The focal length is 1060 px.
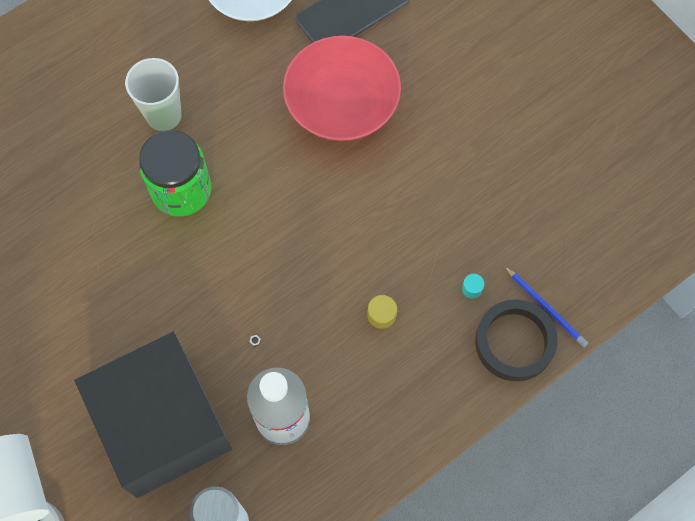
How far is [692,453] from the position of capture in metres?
1.96

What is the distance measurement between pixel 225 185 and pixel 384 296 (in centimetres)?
26.8

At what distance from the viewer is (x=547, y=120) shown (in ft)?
4.77

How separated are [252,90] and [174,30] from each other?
0.15 meters

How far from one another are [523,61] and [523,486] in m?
0.83

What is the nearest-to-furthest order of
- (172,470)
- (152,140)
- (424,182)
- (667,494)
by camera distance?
(172,470), (152,140), (424,182), (667,494)

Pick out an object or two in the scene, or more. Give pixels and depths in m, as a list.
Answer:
- bowl (342, 87): 1.467 m
- bottle (279, 405): 1.166 m

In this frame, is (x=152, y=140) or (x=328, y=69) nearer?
(x=152, y=140)

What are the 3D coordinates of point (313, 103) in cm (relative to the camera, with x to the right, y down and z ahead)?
(-4.6, -21.7, 145.8)

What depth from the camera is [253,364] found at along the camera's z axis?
1.34 meters

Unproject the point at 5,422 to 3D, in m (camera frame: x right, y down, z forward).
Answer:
(-0.424, 0.200, 1.312)

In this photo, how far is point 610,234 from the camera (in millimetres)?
1396

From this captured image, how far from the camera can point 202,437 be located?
121.0cm

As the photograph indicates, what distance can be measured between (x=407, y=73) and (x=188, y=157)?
35.0 centimetres

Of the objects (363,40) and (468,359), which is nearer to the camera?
(468,359)

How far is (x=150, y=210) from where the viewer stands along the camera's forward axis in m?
1.41

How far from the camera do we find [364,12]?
1.50 metres

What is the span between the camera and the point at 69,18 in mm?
1510
